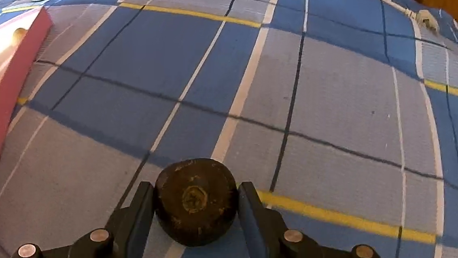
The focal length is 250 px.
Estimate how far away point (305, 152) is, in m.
0.142
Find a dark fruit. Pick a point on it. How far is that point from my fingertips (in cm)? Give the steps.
Where the fingertips would meet: at (197, 190), depth ≈ 12.9 cm
Dark fruit: at (197, 197), depth ≈ 10.6 cm
Ahead = object depth − fingertip depth = 10.6 − 12.9 = -2.3 cm
Right of the fingertips ≈ 0.0 cm
Down from the fingertips ≈ -0.3 cm
Straight-line distance = √(ahead² + right² + down²) = √((-2.3)² + 0.0² + (-0.3)²) = 2.3 cm
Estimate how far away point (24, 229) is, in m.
0.121
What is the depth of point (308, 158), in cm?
13.9
